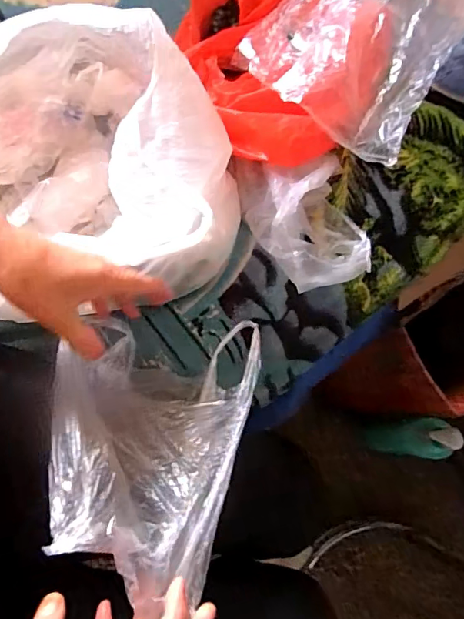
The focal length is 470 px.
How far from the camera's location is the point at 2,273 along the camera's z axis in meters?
0.326

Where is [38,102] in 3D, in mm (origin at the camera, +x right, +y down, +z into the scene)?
(-213, -228, 487)

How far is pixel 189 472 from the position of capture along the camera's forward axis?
39.8 cm

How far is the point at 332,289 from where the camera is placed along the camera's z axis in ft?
1.845

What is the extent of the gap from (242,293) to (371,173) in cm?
22.6

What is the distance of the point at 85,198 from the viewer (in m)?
0.472

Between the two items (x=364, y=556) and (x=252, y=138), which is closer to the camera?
(x=252, y=138)

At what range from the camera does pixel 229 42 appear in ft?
1.793

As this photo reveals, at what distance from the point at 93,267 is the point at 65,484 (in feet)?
0.533

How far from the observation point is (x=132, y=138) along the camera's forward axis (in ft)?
1.242

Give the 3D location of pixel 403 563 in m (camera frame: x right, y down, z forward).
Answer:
(0.306, 0.455, 0.930)

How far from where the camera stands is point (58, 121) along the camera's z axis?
1.672 ft

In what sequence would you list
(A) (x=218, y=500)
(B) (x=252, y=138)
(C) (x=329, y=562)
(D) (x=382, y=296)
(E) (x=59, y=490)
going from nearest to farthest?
(E) (x=59, y=490) → (A) (x=218, y=500) → (B) (x=252, y=138) → (D) (x=382, y=296) → (C) (x=329, y=562)

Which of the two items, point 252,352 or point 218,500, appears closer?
point 218,500

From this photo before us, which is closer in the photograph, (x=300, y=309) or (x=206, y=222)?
(x=206, y=222)

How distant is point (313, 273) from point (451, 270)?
247 millimetres

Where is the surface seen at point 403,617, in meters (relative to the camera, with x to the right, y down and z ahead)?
(0.302, 0.547, 0.929)

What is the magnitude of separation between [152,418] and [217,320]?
0.506ft

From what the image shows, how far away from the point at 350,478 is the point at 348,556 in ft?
0.440

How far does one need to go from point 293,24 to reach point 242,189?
0.188m

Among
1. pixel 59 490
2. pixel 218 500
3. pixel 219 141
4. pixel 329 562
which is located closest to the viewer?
pixel 59 490

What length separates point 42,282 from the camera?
0.337 meters

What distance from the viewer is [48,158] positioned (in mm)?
504
